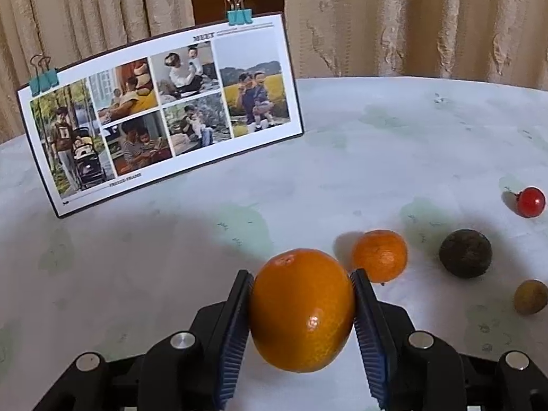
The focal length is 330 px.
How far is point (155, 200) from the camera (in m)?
0.293
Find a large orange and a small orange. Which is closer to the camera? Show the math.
Large orange: pixel (303, 303), depth ≈ 9.5 cm
Small orange: pixel (380, 253), depth ≈ 20.2 cm
Compare the depths: 9.5 < 20.2
Closer to the camera: large orange
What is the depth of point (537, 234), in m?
0.240
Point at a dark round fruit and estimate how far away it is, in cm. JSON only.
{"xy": [465, 253], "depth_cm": 21.0}
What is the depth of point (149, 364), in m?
0.063
